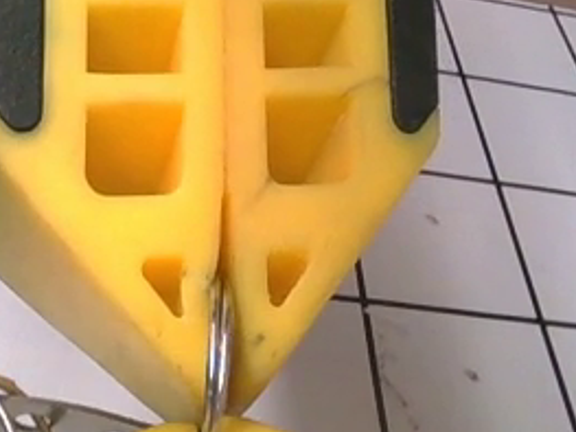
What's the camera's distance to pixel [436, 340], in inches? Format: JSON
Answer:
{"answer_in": 18.0}
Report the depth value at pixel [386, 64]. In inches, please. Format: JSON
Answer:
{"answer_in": 3.9}
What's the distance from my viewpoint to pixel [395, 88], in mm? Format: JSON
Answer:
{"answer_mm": 98}
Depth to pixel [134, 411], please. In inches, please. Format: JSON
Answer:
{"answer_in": 15.0}
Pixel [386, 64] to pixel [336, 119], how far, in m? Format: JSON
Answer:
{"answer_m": 0.008}
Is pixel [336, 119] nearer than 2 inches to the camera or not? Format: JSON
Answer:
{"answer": false}
